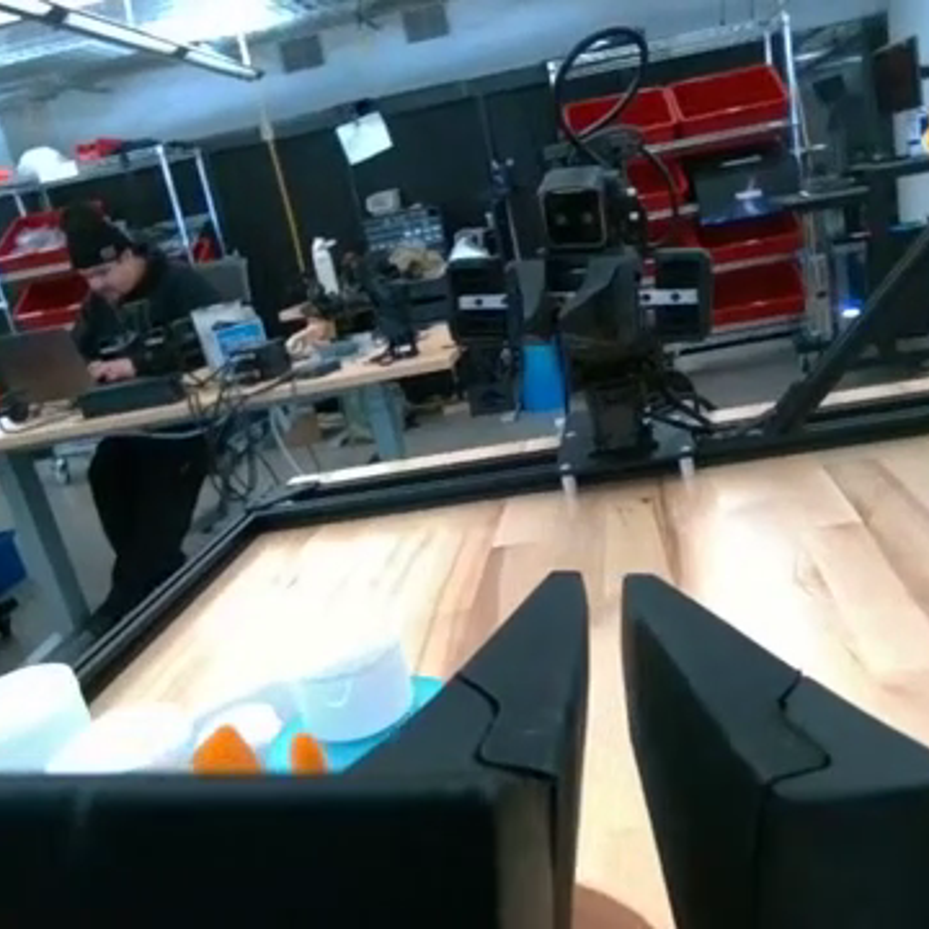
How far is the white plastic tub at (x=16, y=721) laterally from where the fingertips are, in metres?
0.130 m left
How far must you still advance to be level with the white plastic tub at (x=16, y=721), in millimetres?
65 mm
